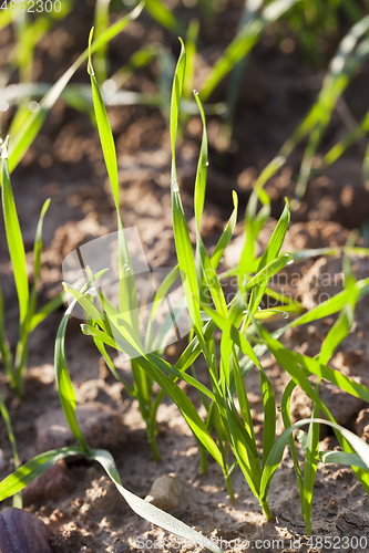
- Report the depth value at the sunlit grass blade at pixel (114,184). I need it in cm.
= 25.1
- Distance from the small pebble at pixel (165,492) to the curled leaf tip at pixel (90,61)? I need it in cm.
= 16.8
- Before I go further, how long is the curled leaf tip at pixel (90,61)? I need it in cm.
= 1.7
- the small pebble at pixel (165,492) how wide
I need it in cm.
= 1.5
